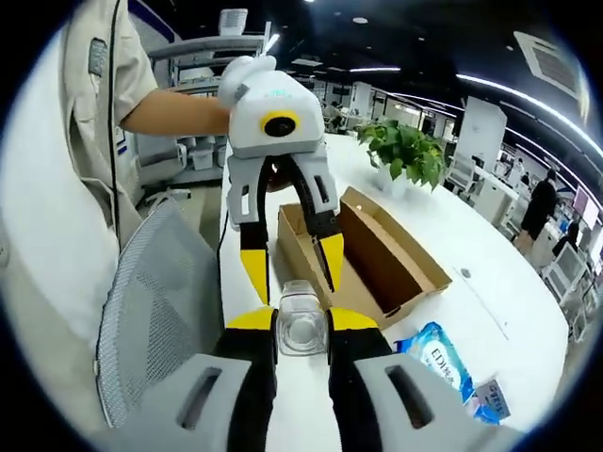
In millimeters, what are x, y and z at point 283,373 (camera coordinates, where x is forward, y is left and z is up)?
(222, 27, -215)

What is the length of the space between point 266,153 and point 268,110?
0.050 metres

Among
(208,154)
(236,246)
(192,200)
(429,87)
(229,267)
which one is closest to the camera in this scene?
(229,267)

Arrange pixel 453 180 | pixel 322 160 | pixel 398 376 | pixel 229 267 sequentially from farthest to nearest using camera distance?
pixel 453 180 > pixel 229 267 > pixel 322 160 > pixel 398 376

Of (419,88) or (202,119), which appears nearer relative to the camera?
(202,119)

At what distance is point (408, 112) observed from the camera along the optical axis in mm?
4862

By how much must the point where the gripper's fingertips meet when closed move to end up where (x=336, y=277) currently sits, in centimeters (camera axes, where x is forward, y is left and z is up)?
(3.6, -1.8, 0.8)

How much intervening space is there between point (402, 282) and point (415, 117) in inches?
257.17

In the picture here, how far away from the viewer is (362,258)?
1.304ft

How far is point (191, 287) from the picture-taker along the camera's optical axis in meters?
0.286

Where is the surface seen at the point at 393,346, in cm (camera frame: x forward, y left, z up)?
(26.1, -15.3, -20.8)

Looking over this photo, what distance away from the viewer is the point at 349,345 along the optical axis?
0.068 m

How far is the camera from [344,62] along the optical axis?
4.302m

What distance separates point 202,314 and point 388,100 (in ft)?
22.621

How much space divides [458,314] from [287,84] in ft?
1.645

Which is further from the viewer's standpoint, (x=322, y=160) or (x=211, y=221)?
(x=211, y=221)

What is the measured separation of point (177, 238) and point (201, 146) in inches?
103.24

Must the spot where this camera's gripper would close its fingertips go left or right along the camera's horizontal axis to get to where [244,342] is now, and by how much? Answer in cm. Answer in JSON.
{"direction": "left", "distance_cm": 3.6}

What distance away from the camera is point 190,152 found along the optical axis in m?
2.170

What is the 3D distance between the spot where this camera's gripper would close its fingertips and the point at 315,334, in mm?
34

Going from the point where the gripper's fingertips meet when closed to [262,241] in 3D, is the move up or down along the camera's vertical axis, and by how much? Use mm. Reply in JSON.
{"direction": "up", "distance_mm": 40}

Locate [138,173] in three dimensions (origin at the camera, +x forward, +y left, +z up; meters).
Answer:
(1.498, 1.715, 0.511)

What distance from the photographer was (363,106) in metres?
5.427

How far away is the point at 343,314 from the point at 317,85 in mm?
6998

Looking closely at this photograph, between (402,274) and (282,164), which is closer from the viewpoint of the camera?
(282,164)

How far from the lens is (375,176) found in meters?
0.899

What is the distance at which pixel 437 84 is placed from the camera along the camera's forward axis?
3.422 m
